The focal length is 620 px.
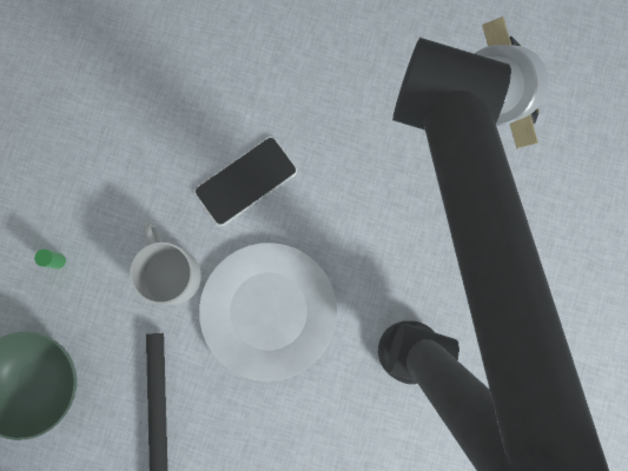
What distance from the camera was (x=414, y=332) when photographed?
0.767m

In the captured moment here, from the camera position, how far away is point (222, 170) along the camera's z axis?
901mm

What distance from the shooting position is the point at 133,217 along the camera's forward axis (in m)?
0.896

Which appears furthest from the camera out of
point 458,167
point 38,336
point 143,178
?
point 143,178

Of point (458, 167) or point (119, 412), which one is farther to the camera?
point (119, 412)

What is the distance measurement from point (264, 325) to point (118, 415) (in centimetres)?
23.6

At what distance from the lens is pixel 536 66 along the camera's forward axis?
0.589 m

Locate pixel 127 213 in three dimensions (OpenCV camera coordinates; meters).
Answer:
(-0.270, -0.032, 0.896)

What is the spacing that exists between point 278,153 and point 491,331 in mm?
589

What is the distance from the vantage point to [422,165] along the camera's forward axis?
3.021ft

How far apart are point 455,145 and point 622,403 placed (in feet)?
2.118

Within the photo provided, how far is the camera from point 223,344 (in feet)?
2.843

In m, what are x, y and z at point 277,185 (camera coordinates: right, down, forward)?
(-0.053, -0.073, 0.901)

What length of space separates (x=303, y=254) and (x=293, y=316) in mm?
88

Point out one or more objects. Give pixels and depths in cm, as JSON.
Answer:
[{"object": "mug", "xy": [164, 271], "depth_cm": 88.4}, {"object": "plate", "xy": [268, 312], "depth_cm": 88.2}, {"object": "phone", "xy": [245, 181], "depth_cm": 90.0}, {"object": "cylinder", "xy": [50, 259], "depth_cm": 83.4}]

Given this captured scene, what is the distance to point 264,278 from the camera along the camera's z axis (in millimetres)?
888

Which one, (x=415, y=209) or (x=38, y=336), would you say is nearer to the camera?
(x=38, y=336)

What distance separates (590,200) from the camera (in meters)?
0.923
